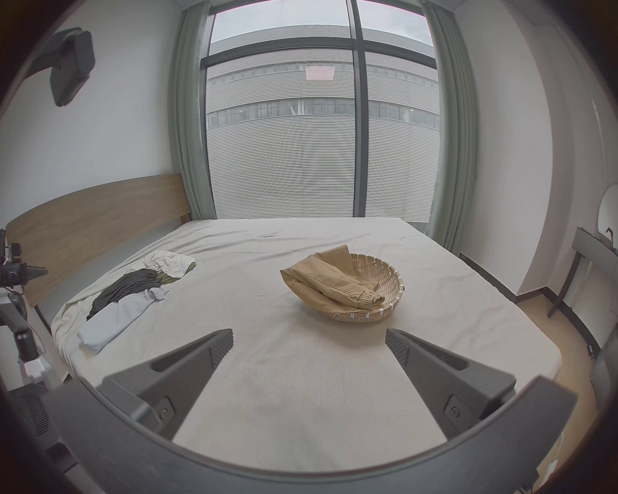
From the viewpoint of this photo, the spot at 191,147 is 112.0 cm away.
In camera coordinates, the spot at 412,219 has a depth of 140.2 cm.
Of the spot at 416,159 and the spot at 419,342, nearest the camera position is the spot at 419,342.
Between the spot at 201,314 and the spot at 305,162, the one lying at greater depth is the spot at 305,162.
The spot at 300,188 lies at roughly 145.1 cm from the camera.
